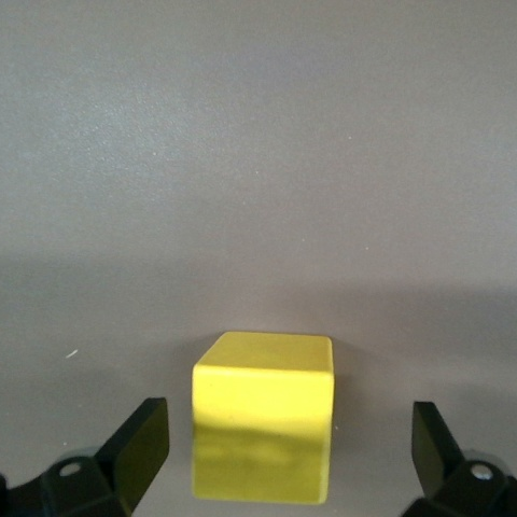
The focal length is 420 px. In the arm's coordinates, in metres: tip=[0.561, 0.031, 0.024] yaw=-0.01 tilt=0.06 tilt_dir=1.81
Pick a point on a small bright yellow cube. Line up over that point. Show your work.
Small bright yellow cube: pixel (263, 415)
Spot straight below the gripper: (294, 411)
Error right in the picture: about -0.009 m
Error up in the picture: about 0.006 m
Picture right, in the arm's axes = (cos(yaw), sin(yaw)) = (cos(-0.01), sin(-0.01)) = (1.000, -0.010)
Picture up, in the arm's axes = (-sin(yaw), cos(yaw)) = (0.010, 1.000)
Move = error right * picture right + error up * picture up = -0.009 * (1.000, -0.010) + 0.006 * (0.010, 1.000) = (-0.009, 0.006) m
Target = tip + move = (0.561, 0.031) + (-0.009, 0.006) = (0.552, 0.037) m
Length of the move = sqrt((-0.009)^2 + 0.006^2) = 0.011 m
Already lined up (within 0.02 m)? 0.011 < 0.02, so yes
